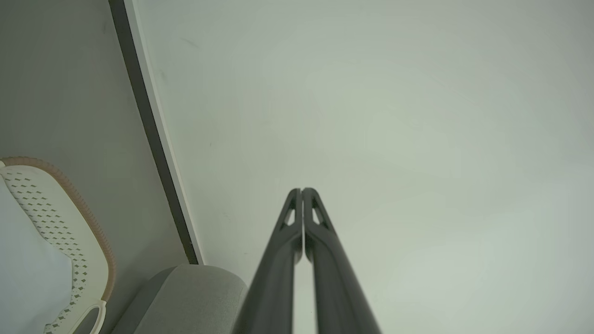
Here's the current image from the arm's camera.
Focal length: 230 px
Prompt: How far are the seat at x=186, y=296 and the basket at x=69, y=218 from each other?
(A) 691 mm (B) 369 mm
Response: (B) 369 mm

Prompt: Please tell me the depth of the basket at x=69, y=218 as seen from the camera.
(A) 355 mm (B) 238 mm
Response: (A) 355 mm

Prompt: the depth at the seat at x=186, y=296?
(A) 608 mm (B) 431 mm
Response: (A) 608 mm

Prompt: i need the depth for the spot at x=476, y=61
(A) 1182 mm (B) 554 mm
Response: (B) 554 mm

Prompt: The spot at x=450, y=41 vs the spot at x=78, y=267: how much deeper into the scene is the first?
(A) 135 mm (B) 632 mm (C) 62 mm (D) 292 mm
Response: (A) 135 mm

Prompt: Measured from the camera, is the spot at x=78, y=149 farther than the spot at x=118, y=157?
(A) No (B) Yes
Response: (A) No

Prompt: Quick one: depth of the spot at x=212, y=304?
(A) 597 mm (B) 1249 mm
Response: (A) 597 mm

